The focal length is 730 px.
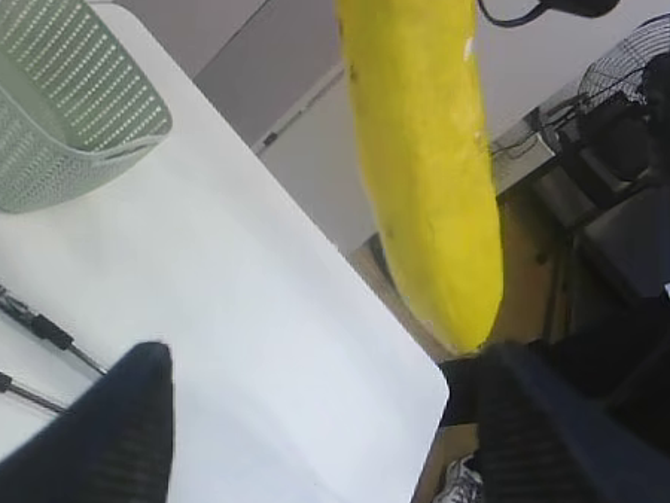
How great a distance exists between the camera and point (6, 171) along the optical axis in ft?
1.645

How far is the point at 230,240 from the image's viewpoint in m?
0.722

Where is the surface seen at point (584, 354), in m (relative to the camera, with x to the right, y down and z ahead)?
(0.523, 0.215, 1.579)

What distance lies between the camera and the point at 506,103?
1697 mm

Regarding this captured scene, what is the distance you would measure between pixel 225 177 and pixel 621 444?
715 millimetres

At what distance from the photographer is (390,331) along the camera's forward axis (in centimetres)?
84.6

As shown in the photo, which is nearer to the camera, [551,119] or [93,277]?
[93,277]

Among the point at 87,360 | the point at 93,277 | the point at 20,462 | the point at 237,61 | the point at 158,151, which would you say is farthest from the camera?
the point at 237,61

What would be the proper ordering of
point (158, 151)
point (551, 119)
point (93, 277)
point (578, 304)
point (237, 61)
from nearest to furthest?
point (93, 277) → point (158, 151) → point (237, 61) → point (551, 119) → point (578, 304)

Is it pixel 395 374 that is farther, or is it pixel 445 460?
pixel 445 460

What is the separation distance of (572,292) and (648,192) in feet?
1.812

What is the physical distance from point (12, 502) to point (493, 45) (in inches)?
65.67

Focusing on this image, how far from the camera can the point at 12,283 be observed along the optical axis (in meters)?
0.507

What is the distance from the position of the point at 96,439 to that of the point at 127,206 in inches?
22.64

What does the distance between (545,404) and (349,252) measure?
1.998 m

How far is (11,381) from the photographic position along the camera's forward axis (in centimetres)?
45.3

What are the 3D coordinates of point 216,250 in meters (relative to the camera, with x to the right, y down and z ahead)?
(-0.113, -0.001, 0.696)

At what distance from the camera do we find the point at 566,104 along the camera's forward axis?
2612mm

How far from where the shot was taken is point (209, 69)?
2053mm

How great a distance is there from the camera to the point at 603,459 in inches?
3.35

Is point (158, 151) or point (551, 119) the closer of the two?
point (158, 151)

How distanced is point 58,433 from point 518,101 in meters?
1.707

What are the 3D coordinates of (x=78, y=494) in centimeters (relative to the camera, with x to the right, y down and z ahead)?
(-2.7, 2.5, 7.8)
